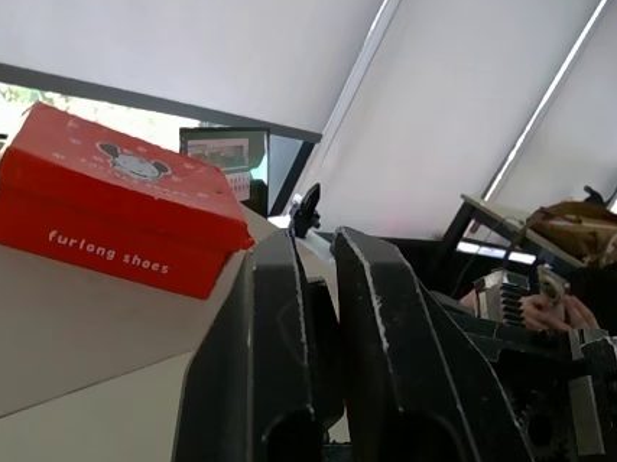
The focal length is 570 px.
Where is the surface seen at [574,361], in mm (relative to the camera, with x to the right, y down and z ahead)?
(73, 36, 161)

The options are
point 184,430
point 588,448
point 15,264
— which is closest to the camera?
point 184,430

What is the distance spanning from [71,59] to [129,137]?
0.351m

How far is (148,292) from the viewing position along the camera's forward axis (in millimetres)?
493

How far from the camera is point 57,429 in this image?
31.6 cm

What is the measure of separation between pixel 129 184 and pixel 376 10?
43.58 inches

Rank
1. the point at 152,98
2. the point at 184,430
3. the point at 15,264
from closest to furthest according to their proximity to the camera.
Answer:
1. the point at 184,430
2. the point at 15,264
3. the point at 152,98

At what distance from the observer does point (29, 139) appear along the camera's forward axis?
1.460 ft

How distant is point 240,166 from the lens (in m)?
1.029

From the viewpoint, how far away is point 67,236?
45.4cm

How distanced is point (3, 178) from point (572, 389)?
1.350ft

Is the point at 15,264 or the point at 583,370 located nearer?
the point at 583,370

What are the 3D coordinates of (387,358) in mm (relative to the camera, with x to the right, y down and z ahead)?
(9, 14, 65)

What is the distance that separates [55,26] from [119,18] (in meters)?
0.113

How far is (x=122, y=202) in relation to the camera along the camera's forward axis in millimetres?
460

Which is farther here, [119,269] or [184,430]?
[119,269]

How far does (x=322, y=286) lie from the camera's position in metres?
0.086

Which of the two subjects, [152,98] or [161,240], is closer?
[161,240]

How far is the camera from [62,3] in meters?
0.782

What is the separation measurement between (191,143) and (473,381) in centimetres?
85.8

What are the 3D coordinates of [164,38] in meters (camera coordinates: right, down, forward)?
(-0.257, -0.339, 0.963)

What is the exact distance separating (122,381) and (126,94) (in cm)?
68.6

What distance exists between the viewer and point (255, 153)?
3.519ft
